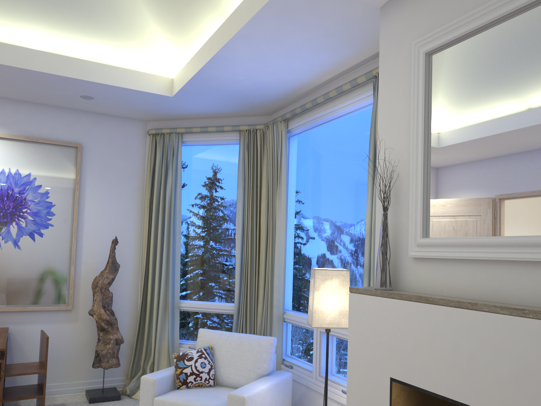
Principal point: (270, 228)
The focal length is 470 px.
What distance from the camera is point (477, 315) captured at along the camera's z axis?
1597 millimetres

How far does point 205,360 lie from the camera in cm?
323

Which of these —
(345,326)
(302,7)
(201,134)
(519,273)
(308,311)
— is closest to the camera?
(519,273)

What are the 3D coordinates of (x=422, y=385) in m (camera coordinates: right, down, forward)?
(0.58, 0.60, 1.79)

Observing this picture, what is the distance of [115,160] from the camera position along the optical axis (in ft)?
14.2

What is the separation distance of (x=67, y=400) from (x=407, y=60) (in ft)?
12.0

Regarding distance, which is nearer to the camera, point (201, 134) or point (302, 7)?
point (302, 7)

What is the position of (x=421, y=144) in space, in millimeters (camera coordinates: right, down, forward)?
(632, -351, 1953)

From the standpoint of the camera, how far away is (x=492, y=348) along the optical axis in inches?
60.6

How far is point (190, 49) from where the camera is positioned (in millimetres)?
3482

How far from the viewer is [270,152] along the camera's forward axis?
393 centimetres

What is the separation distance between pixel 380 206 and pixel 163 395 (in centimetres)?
187

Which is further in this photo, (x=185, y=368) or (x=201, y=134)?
(x=201, y=134)

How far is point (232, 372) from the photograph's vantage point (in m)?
3.21

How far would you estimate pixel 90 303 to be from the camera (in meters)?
4.17

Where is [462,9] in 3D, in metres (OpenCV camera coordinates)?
(0.76, -0.86, 1.85)

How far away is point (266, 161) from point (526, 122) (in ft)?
8.62

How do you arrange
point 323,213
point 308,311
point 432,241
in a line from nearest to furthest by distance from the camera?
1. point 432,241
2. point 308,311
3. point 323,213

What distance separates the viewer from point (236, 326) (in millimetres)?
4056

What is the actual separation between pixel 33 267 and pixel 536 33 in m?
3.89

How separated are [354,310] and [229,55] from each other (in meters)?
1.75

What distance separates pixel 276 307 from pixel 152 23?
234 centimetres

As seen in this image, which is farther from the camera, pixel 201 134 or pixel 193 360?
pixel 201 134
